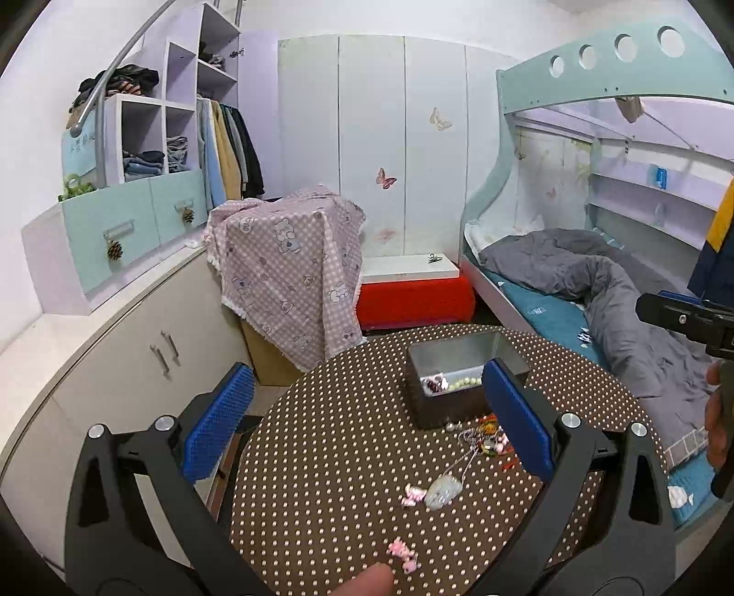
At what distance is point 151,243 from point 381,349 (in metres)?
0.794

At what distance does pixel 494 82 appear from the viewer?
4.425 ft

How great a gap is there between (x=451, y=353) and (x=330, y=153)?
1.478 m

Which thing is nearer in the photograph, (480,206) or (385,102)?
(385,102)

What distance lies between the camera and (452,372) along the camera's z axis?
39.1 centimetres

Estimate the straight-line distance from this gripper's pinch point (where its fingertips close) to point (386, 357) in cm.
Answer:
32.0

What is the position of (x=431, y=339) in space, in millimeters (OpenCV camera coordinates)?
(109, 96, 473)

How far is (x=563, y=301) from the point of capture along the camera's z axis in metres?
1.075

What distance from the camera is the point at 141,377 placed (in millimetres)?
513

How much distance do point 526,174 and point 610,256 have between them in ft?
2.631

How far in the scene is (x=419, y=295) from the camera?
1542 millimetres

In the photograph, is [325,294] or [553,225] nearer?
[325,294]

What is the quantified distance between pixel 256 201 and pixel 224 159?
0.259 meters

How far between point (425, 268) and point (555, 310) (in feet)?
2.511

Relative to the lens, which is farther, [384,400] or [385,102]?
[385,102]

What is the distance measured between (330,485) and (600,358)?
0.959 m

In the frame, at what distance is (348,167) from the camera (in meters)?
1.573

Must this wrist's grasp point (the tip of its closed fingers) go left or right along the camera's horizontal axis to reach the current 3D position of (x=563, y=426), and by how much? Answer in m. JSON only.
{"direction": "right", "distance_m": 0.055}

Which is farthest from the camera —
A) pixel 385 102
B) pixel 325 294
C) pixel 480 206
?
pixel 480 206

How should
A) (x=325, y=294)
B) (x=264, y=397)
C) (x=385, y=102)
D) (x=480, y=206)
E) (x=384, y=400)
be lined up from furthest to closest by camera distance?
(x=480, y=206), (x=385, y=102), (x=264, y=397), (x=325, y=294), (x=384, y=400)

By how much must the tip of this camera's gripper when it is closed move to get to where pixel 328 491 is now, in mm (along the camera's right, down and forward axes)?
(-41, 181, 104)

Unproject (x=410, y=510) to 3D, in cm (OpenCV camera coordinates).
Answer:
(4.1, 22.2, 20.9)

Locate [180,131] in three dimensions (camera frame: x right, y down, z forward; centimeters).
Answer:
(-80.8, -65.3, 88.4)

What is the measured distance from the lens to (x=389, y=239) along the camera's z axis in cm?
177.0

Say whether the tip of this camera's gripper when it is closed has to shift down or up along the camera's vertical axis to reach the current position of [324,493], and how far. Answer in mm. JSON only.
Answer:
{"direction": "down", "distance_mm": 181}

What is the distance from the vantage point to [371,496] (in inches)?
8.97

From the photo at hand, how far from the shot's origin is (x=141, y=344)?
1.764 ft
